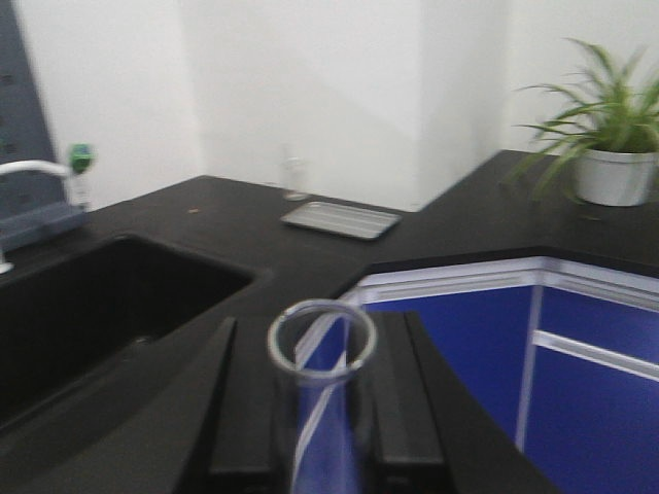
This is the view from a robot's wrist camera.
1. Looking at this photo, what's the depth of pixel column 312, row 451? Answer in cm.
around 10.1 cm
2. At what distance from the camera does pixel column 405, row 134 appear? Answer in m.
around 1.127 m
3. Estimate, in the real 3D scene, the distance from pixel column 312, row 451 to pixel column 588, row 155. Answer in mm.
around 1238 mm
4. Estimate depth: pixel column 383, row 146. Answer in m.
around 1.169 m
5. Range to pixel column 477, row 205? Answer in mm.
around 1215 mm
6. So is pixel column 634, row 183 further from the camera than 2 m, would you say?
no
